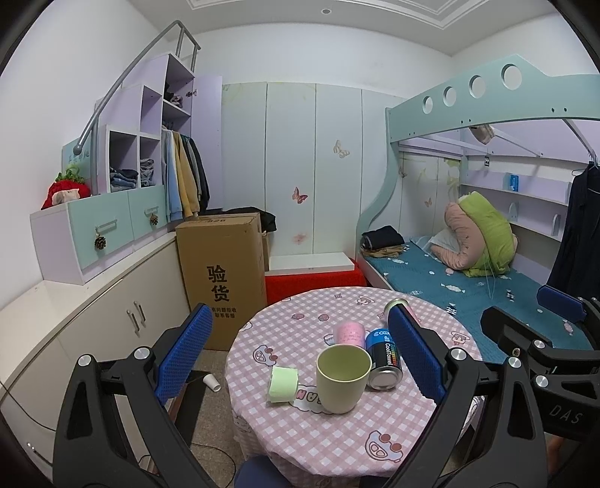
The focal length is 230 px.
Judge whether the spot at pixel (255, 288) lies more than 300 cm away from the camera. No.
